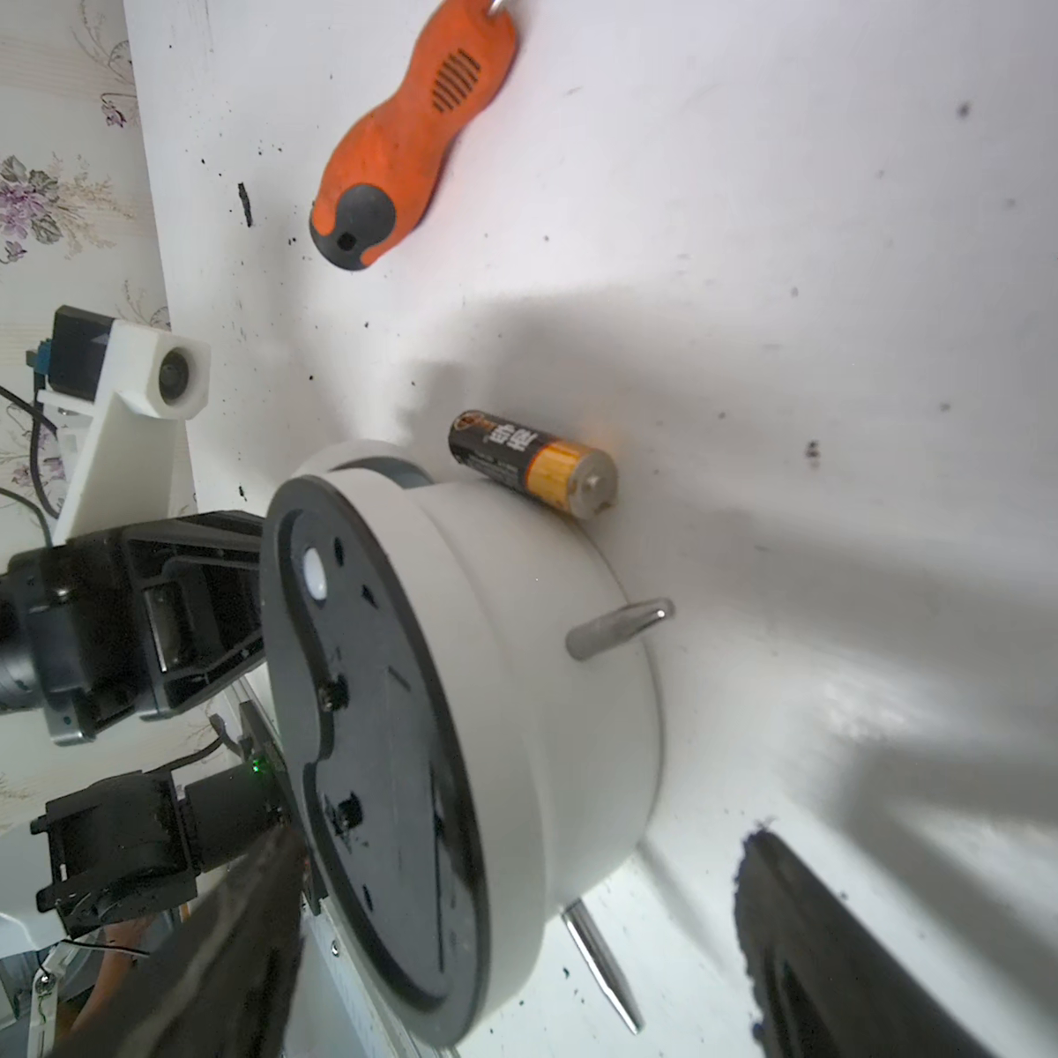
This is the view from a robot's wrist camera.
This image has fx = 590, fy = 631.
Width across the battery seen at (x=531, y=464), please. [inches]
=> 0.5
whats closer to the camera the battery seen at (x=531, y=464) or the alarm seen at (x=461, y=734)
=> alarm
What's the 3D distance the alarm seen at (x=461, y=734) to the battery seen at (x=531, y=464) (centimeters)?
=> 5.7
